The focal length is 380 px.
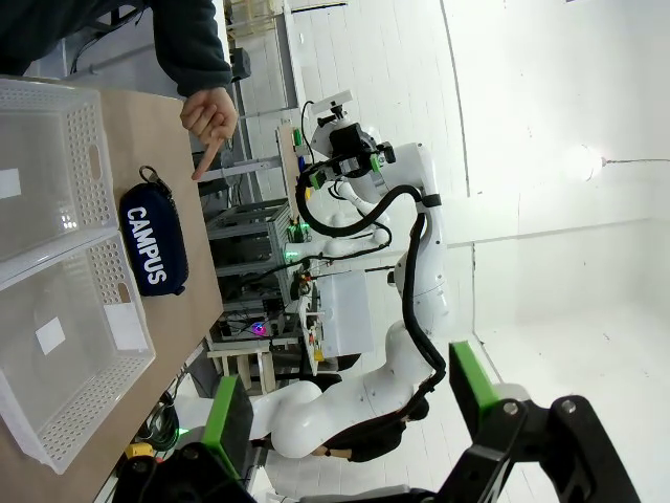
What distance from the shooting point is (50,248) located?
0.378 metres

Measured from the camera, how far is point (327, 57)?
3.883 meters

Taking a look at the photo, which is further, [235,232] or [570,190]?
[570,190]

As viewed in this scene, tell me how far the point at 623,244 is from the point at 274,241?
4.551m

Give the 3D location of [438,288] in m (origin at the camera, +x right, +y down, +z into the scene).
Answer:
(0.217, 0.067, 0.789)

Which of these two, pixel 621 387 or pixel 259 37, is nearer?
pixel 621 387

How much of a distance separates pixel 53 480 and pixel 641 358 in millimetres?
4869

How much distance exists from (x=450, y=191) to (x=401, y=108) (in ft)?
3.662

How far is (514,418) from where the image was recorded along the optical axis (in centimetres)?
9.2

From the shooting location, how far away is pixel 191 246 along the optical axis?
0.891 meters

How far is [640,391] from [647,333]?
1134 millimetres

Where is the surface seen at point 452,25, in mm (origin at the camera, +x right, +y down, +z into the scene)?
(1309, -2598, 3579)

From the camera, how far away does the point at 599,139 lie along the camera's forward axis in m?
3.722

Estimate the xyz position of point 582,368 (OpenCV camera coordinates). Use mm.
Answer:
(2739, 1232, 3480)

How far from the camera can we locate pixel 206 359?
8.507ft

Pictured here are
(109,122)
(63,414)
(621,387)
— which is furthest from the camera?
(621,387)

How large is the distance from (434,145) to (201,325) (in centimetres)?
381.6

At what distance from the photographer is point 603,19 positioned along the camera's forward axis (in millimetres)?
3160

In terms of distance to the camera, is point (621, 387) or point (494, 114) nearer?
point (621, 387)

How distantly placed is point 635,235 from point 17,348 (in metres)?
5.805

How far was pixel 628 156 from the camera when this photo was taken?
12.163 feet

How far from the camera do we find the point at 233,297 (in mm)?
2899

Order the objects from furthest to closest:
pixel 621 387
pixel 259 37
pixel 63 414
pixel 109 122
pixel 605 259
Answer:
pixel 605 259 > pixel 259 37 > pixel 621 387 > pixel 109 122 > pixel 63 414
